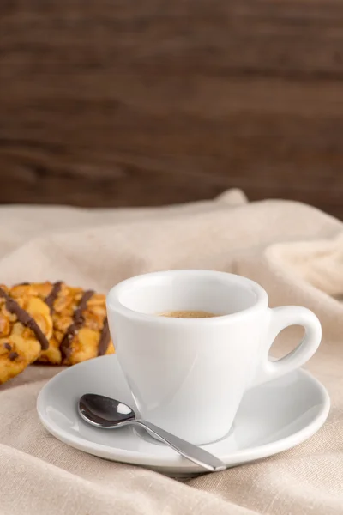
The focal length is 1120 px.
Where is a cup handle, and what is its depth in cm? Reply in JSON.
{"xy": [298, 351], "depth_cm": 46.7}
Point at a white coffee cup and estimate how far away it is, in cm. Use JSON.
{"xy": [200, 348], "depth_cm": 43.6}
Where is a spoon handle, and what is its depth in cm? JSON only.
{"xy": [184, 447], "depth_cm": 42.2}
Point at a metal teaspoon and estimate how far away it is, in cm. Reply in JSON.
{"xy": [126, 415], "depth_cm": 45.8}
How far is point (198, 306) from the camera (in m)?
0.486
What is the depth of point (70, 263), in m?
0.675
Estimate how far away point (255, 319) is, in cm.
44.4
